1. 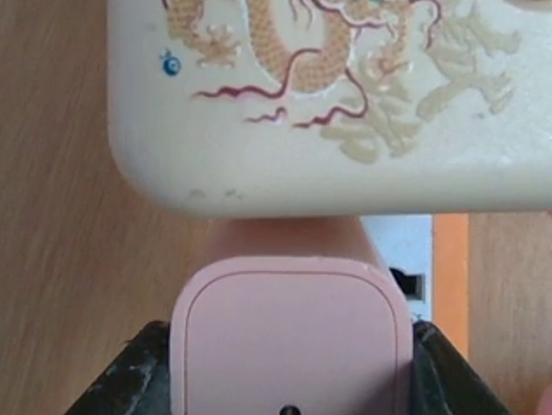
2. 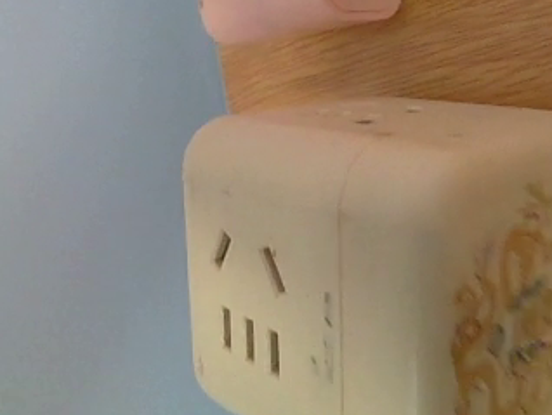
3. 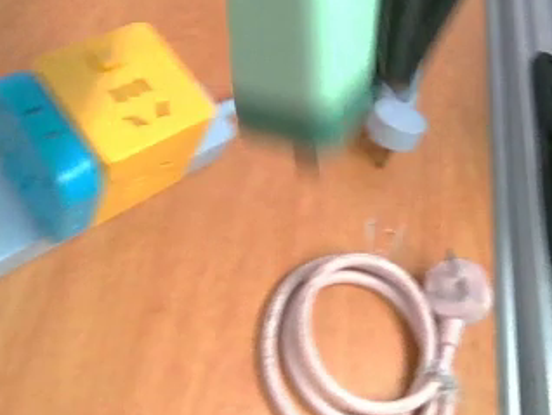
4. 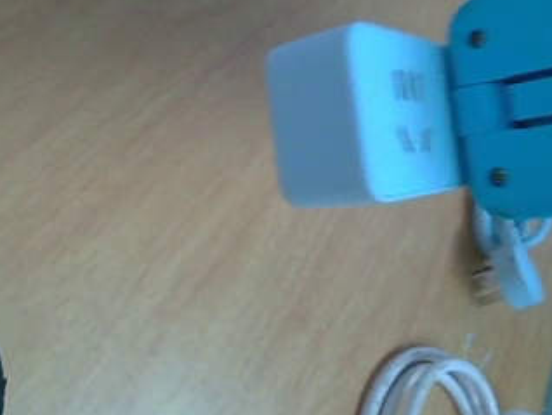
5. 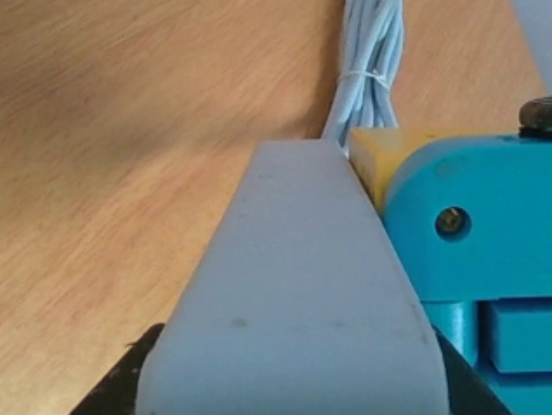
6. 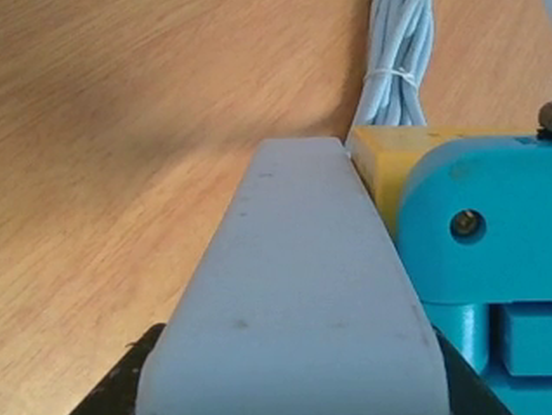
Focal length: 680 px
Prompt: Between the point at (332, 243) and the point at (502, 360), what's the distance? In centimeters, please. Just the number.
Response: 4.0

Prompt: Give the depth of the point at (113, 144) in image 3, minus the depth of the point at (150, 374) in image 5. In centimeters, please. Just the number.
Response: 20.6

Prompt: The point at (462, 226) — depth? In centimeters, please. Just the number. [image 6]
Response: 11.1

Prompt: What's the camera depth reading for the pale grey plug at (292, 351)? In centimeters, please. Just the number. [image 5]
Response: 6.5

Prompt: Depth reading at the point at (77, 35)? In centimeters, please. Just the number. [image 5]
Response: 25.1

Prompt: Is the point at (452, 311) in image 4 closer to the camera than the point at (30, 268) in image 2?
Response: No

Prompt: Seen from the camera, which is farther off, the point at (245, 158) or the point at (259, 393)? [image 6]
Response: point at (245, 158)

